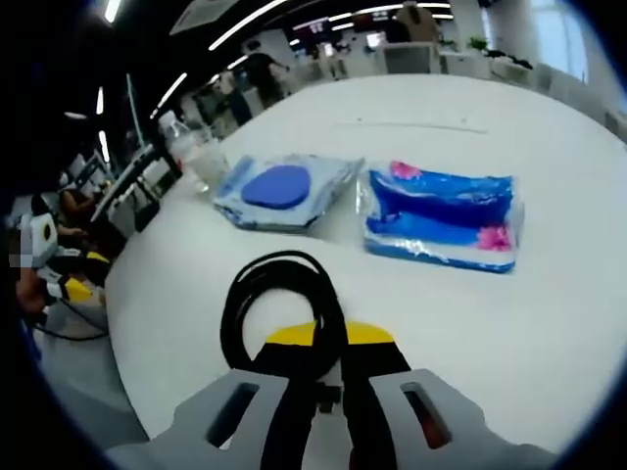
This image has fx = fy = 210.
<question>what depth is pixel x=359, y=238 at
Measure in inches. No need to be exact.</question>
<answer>Around 7 in.</answer>
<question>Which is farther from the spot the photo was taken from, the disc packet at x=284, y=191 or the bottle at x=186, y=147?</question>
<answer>That would be the bottle.</answer>
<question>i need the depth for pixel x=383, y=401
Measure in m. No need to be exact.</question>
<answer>I'd say 0.05 m.</answer>
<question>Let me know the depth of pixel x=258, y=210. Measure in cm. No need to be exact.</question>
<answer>It's roughly 24 cm from the lens.</answer>
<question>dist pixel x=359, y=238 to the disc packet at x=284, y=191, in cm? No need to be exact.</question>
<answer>Just about 11 cm.</answer>
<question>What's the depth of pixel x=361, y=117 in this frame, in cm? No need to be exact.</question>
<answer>Maybe 35 cm.</answer>
